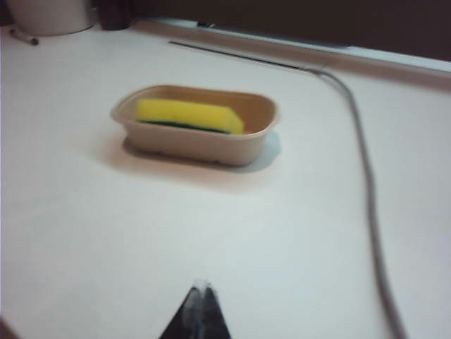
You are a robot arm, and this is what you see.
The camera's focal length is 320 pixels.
Does reaching the sponge near (187,114) mean moving the hand left or right?
Answer:
left
Moving forward 0.4 meters along where it's aimed, does the hand stay short of the sponge near (187,114)? Yes or no?
Answer:
no
